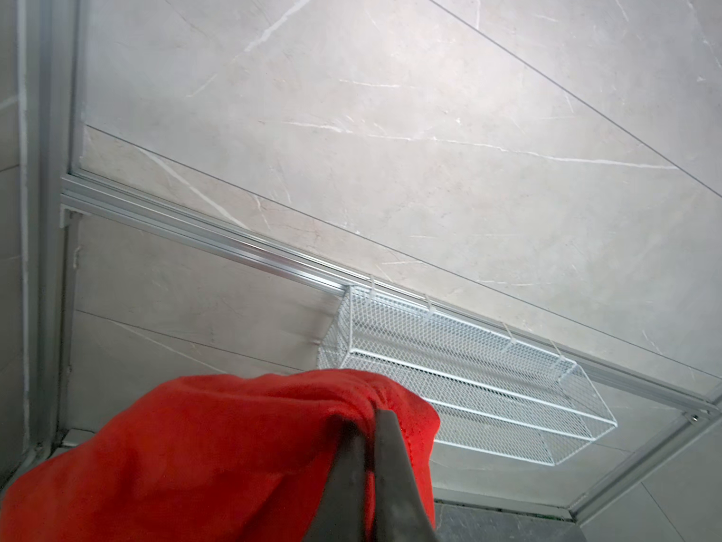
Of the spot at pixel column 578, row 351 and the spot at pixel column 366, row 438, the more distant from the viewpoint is the spot at pixel column 578, row 351.
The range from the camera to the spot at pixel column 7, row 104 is 29.5 centimeters.
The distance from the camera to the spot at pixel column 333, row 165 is 38.2 centimeters.
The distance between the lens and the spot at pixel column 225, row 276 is 45.1 centimeters.
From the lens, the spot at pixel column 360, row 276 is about 45.7 centimeters away.
